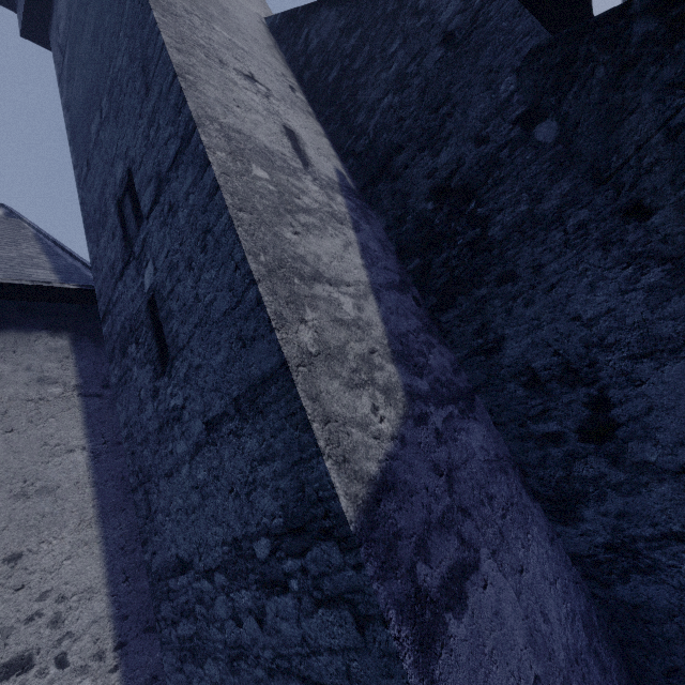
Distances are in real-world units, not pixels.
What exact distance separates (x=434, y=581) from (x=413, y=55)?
5444 millimetres

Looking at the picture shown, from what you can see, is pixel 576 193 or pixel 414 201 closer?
pixel 576 193

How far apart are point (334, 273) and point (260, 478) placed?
1.82 m

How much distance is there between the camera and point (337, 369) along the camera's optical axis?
2445 mm

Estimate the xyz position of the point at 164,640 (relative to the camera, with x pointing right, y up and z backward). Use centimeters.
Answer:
(-184, -308, -354)

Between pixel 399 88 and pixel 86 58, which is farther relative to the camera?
pixel 86 58

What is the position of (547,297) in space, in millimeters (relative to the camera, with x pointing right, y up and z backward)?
(1986, 441, -3318)

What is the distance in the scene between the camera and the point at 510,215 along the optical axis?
11.6 feet

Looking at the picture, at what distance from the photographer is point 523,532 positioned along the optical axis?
294 centimetres

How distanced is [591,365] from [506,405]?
2.79 ft

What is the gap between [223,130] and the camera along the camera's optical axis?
3.17 metres

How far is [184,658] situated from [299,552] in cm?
235

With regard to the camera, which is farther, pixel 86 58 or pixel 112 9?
pixel 86 58

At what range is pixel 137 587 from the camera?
4.35 metres

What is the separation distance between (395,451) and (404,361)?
37.7 inches

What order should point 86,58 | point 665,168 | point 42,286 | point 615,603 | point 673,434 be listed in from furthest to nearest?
point 86,58 > point 42,286 > point 615,603 > point 673,434 > point 665,168

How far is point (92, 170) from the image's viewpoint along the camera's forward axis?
16.7ft

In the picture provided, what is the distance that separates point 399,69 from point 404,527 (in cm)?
517

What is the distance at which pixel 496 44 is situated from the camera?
358cm

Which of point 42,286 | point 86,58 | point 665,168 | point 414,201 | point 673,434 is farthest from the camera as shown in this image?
point 86,58

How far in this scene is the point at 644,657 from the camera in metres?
2.90

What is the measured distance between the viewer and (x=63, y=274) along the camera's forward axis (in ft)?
19.7

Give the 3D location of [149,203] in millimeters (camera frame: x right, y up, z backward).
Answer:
(-2051, 1472, -3637)
